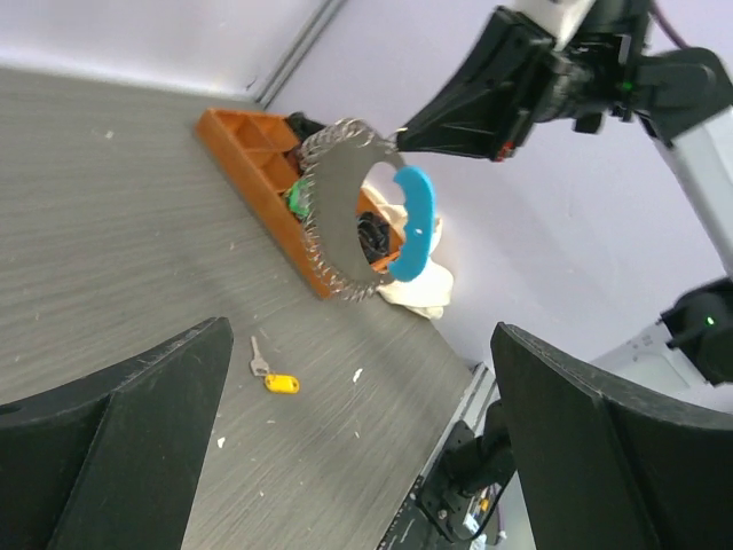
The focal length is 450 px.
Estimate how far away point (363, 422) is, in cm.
58.1
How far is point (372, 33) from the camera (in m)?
0.854
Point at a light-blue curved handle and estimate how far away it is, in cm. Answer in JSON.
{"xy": [410, 178], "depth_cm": 36.7}
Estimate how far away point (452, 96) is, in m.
0.348
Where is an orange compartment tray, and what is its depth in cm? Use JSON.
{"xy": [255, 172], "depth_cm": 67.6}
